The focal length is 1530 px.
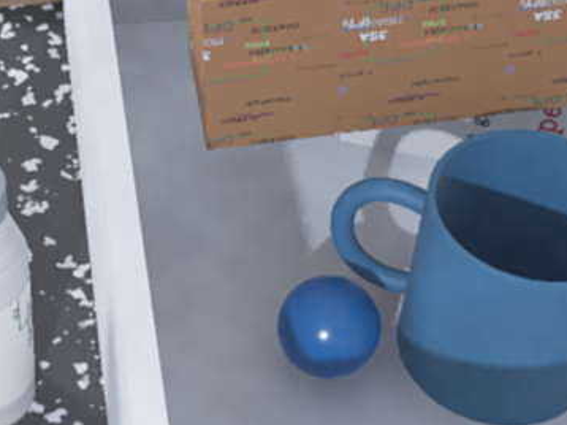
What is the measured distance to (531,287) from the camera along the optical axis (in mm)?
571

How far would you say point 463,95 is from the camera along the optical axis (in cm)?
64.1

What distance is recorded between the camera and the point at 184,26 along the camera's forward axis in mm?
789

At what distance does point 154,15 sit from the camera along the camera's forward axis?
785mm
